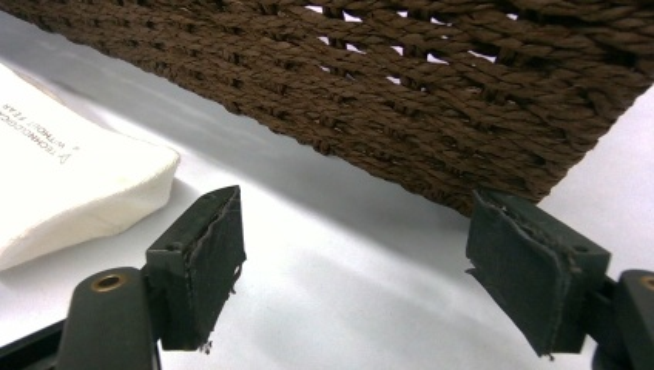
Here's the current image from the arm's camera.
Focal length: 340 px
Operator: checking depth order, the spot at pixel x=230, y=272 or the wicker basket at x=432, y=116 nearer the camera?
Robot: the spot at pixel x=230, y=272
Operator: depth from camera for the spot at pixel x=357, y=327
Robot: 11.3 cm
Operator: Please determine whether the spot at pixel x=287, y=40 is closer to the camera than the spot at pixel x=480, y=245. Reply YES or NO.
Robot: NO
